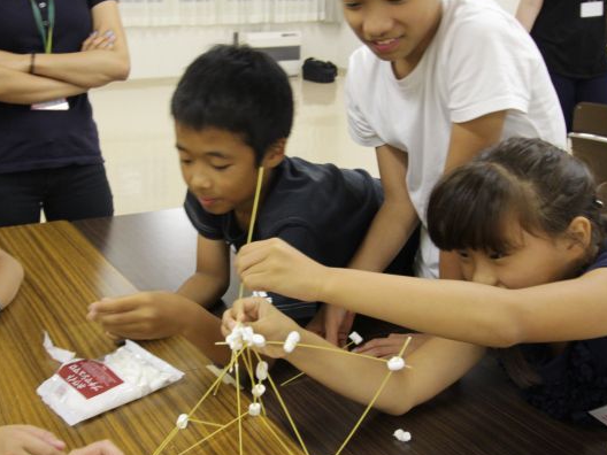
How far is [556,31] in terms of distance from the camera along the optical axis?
12.8 ft

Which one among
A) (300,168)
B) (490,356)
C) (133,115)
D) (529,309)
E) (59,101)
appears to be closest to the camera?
(529,309)

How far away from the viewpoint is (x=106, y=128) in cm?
719

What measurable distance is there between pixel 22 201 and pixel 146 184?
10.6 feet

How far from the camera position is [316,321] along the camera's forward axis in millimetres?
1608

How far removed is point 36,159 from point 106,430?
1270 mm

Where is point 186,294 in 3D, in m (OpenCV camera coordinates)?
(-0.27, 0.16, 1.66)

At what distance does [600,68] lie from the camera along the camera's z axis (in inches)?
156

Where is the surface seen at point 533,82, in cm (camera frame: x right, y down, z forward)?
(49, -31, 161)

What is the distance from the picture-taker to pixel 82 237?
199 centimetres

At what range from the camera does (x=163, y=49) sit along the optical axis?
32.9 feet

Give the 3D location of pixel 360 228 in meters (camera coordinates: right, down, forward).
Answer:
(0.14, 0.00, 1.87)

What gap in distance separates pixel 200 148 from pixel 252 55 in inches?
10.8

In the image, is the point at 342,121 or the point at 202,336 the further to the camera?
the point at 342,121

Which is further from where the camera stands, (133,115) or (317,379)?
(133,115)

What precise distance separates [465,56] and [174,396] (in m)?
0.93

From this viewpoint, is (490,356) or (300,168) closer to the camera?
(490,356)

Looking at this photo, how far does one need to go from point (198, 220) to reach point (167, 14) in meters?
8.83

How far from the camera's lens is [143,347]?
53.7 inches

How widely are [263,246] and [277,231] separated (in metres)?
0.37

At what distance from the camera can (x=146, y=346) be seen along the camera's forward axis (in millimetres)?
1375

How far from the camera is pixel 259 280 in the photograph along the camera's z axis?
3.81 ft

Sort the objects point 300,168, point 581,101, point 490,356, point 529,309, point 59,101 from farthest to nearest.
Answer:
point 581,101 → point 59,101 → point 300,168 → point 490,356 → point 529,309
